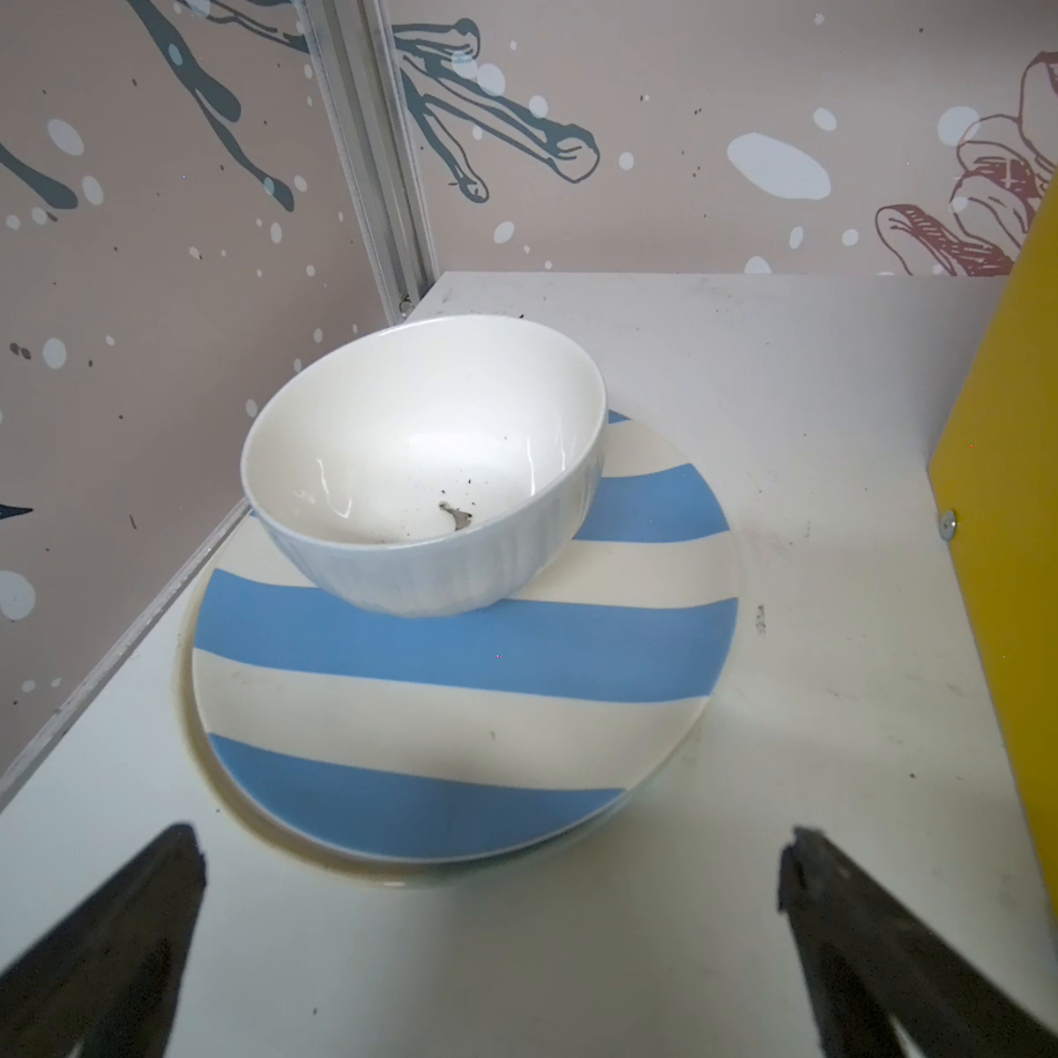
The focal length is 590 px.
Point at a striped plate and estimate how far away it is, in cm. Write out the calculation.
Pixel: (440, 740)
Endpoints: (207, 734), (737, 581)
Size in the image = sqrt((737 - 207)^2 + (734 - 581)^2) = 552 px
Physical size: about 18.4 cm
Distance from the camera = focal length * physical size / size in the image = 590 * 18.4 / 552 = 19.7 cm
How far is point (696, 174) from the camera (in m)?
0.386
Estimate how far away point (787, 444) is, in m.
0.269
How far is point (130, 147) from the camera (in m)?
0.292
